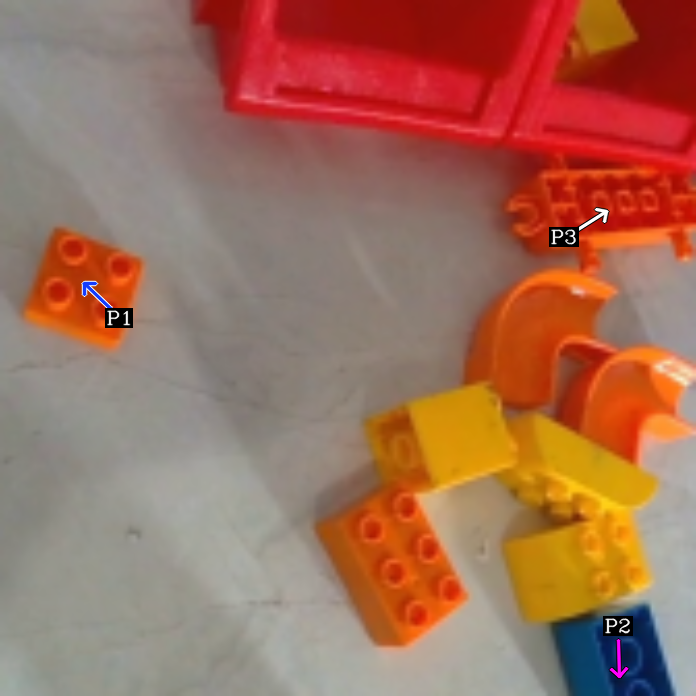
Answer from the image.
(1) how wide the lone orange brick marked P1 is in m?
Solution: ~0.031 m
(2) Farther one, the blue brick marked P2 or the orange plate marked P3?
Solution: the orange plate
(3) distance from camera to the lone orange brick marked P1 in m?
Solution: ~0.260 m
